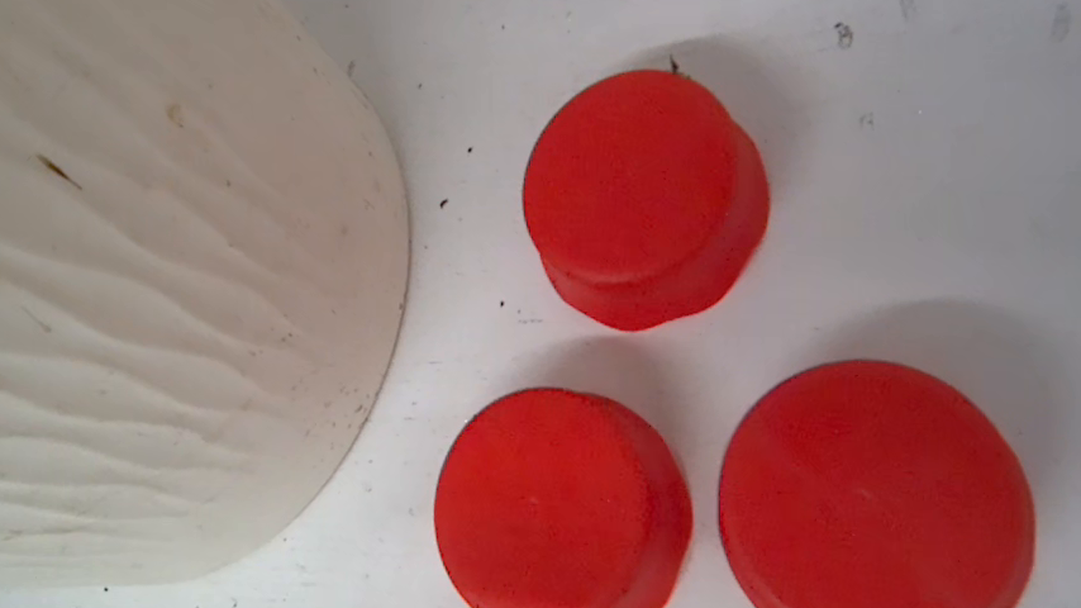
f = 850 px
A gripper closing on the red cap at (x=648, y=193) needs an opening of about 7 cm.
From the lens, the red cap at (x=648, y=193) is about 24 cm away.
